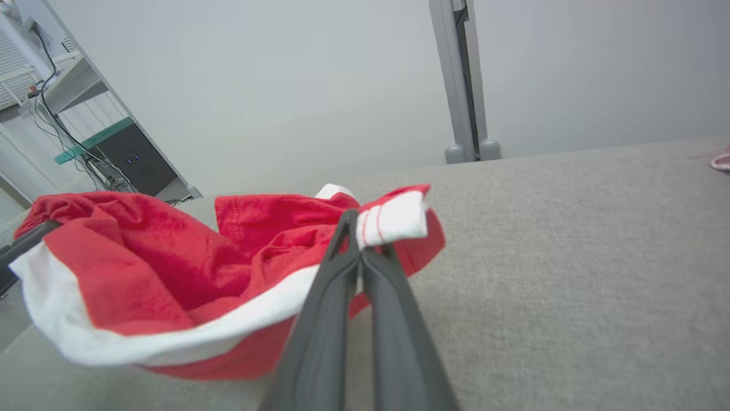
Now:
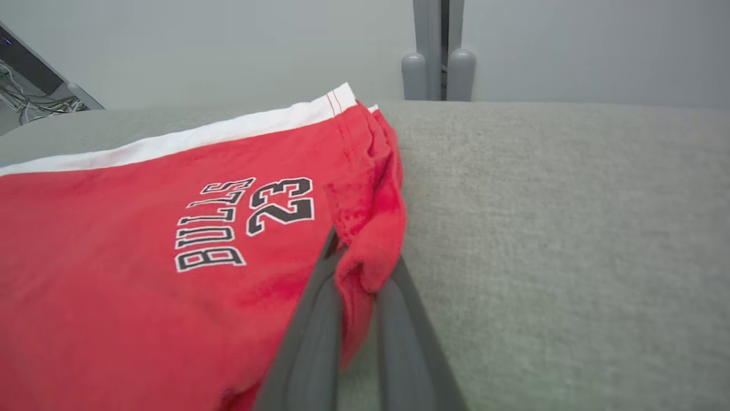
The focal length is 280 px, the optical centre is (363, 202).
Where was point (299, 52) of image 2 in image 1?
[372, 154]
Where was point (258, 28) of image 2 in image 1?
[346, 142]
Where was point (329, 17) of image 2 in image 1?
[394, 130]
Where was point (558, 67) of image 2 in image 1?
[562, 141]
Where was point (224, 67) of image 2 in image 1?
[317, 169]
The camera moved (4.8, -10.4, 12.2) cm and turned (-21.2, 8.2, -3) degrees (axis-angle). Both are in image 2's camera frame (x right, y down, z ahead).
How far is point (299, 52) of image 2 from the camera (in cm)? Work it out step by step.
Match in image 1: (372, 154)
Lens distortion: small
With the camera's turn undone = (372, 154) rotated by (21.2, -8.2, 3) degrees = (336, 33)
Parallax in x = 336 - 299 = 37 px
Pixels from centre = 336 - 363 = -27 px
Depth = (focal length * move right - pixels from centre * move ahead) / parallax = (280 * 4.8 - (-27) * 12.2) / 37 = (1344 - (-329.4)) / 37 = 1673.4 / 37 = 45.2 cm
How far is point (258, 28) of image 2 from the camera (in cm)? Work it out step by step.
Match in image 1: (346, 142)
Lens distortion: small
With the camera's turn undone = (346, 142) rotated by (21.2, -8.2, 3) degrees = (305, 13)
Parallax in x = 305 - 258 = 47 px
Pixels from centre = 305 - 363 = -58 px
Depth = (focal length * move right - pixels from centre * move ahead) / parallax = (280 * 4.8 - (-58) * 12.2) / 47 = (1344 - (-707.6)) / 47 = 2051.6 / 47 = 43.7 cm
